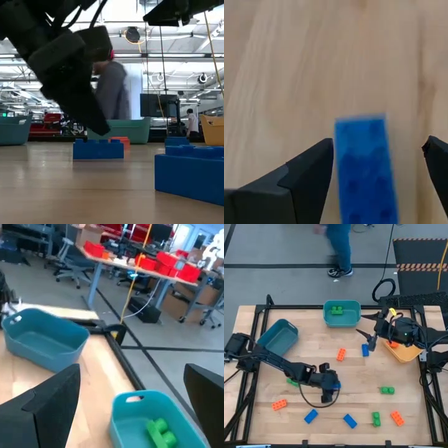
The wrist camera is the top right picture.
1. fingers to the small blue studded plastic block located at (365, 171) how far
17 millimeters from the fingertips.
